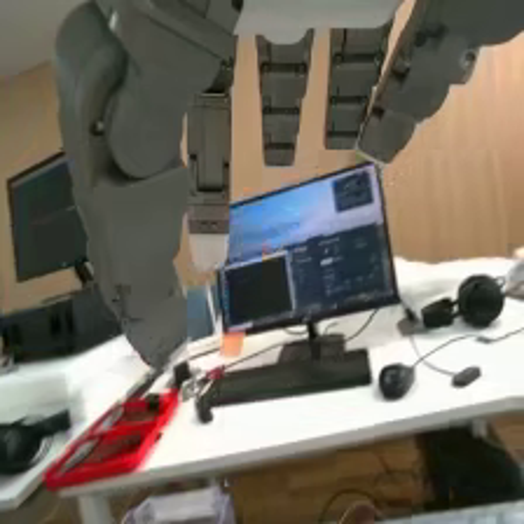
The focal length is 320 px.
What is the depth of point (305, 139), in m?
2.691
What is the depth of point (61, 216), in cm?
118.5
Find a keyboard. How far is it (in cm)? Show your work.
Location: (352, 368)
Edge pixels: (206, 393), (368, 366)
Span in pixels = sqrt((368 - 206)**2 + (393 - 366)**2) = 164 px
Real span ~ 42.6 cm
Distance = focal length * real span / span in pixels = 320 * 42.6 / 164 = 83.1 cm
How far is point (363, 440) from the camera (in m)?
0.594
